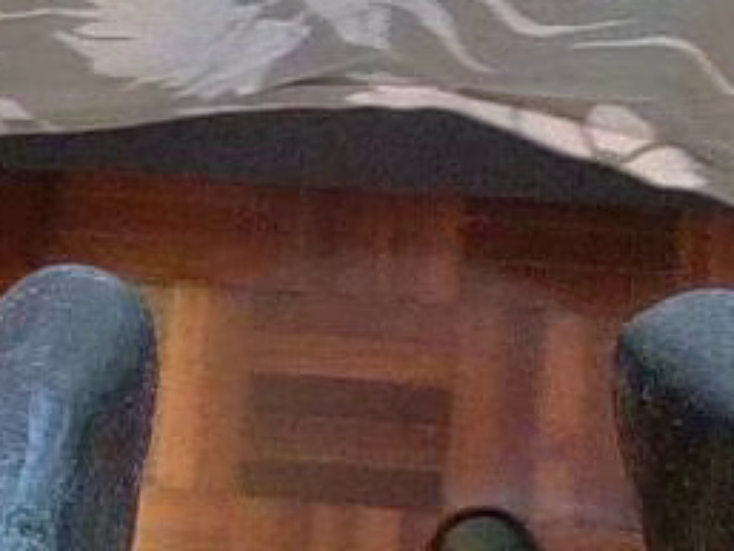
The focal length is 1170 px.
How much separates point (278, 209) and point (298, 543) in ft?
0.689

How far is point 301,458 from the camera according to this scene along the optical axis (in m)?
0.726

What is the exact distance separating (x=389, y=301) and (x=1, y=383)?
25.91 inches

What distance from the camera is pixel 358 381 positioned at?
0.729m

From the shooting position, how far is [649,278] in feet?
2.372

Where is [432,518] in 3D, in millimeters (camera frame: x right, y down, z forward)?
(38, 148, 717)

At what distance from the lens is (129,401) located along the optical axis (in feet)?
0.290

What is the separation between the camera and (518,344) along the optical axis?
725 millimetres

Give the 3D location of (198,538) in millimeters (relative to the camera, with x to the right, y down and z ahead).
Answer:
(-107, 164, 725)

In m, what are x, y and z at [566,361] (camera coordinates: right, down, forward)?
(0.121, 0.052, 0.722)

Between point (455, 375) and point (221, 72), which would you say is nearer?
point (221, 72)

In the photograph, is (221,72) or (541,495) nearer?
(221,72)

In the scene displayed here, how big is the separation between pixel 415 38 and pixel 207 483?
1.317ft

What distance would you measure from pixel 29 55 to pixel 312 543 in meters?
0.400

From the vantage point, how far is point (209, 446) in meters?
0.731

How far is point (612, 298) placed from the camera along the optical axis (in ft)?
2.374

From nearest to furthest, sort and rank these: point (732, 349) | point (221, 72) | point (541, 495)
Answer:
1. point (732, 349)
2. point (221, 72)
3. point (541, 495)

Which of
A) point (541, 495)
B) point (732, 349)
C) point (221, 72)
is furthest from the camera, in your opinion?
point (541, 495)

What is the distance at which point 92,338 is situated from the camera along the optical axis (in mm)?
87

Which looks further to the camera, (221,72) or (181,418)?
(181,418)

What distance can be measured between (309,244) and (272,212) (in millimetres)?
31

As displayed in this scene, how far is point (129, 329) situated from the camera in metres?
0.093

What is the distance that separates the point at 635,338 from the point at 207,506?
2.139ft
